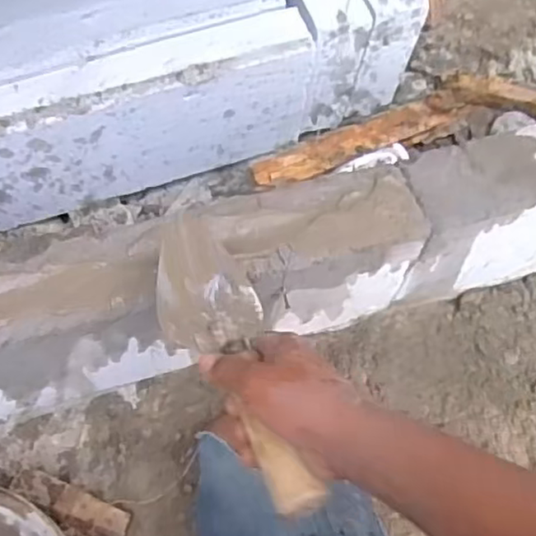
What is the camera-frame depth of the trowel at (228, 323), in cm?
50.9
